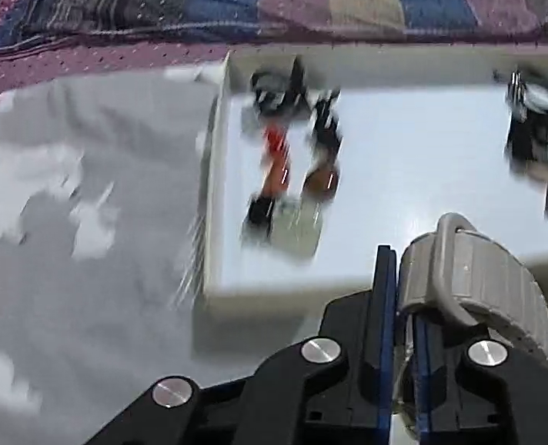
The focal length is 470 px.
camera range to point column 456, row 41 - 935 millimeters
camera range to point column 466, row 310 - 90 millimeters
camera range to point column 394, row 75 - 417 millimeters
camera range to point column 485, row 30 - 913 millimeters
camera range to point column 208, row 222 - 292 millimeters
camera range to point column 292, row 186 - 354 millimeters
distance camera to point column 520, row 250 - 301 millimeters
